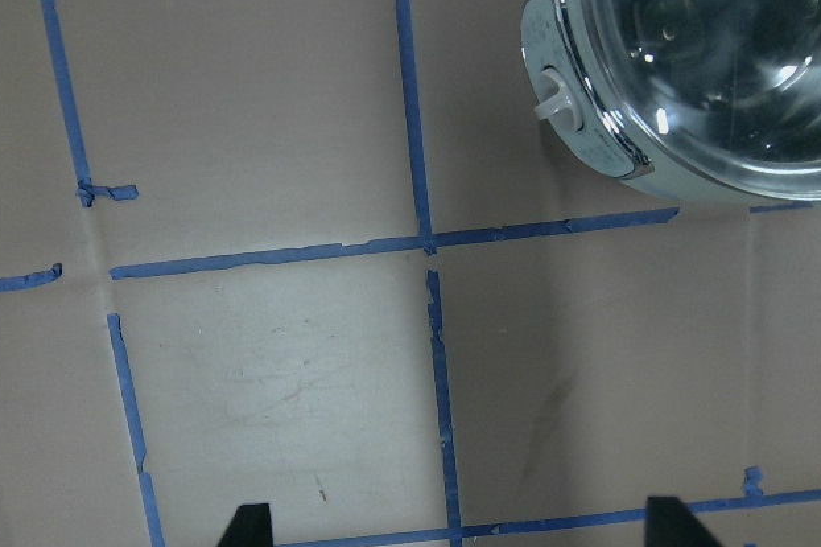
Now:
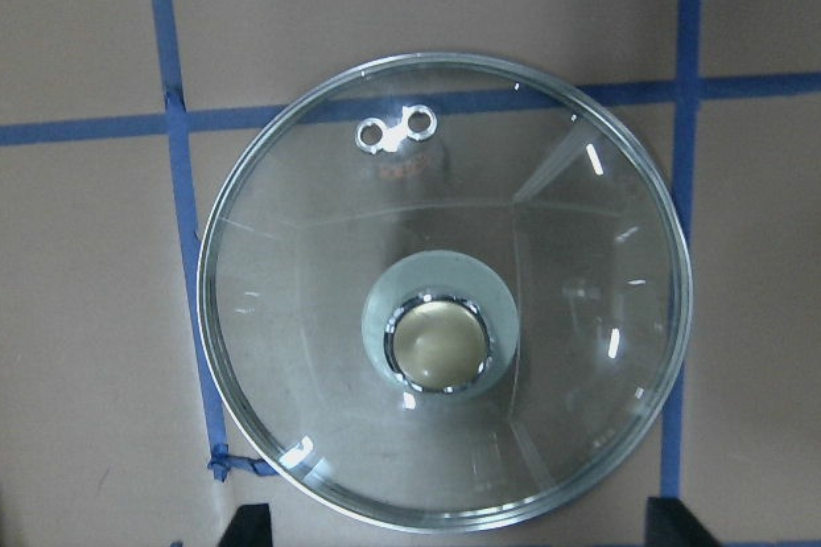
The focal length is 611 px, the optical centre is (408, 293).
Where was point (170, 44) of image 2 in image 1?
out of view
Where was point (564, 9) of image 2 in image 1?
out of view
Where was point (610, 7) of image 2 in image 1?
out of view
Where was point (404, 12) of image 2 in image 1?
out of view
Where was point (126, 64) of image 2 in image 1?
out of view
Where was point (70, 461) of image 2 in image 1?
out of view
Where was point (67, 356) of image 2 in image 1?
out of view
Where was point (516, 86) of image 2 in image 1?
out of view
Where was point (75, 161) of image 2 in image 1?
out of view
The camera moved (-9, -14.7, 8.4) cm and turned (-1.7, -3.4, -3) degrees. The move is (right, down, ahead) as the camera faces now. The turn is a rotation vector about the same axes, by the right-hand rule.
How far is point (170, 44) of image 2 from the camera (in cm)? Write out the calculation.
In image 1: out of view, so can't triangulate
Depth by eye ≈ 31.5 cm
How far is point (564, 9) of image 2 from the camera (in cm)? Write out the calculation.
In image 1: out of view, so can't triangulate
Depth by eye ≈ 30.1 cm
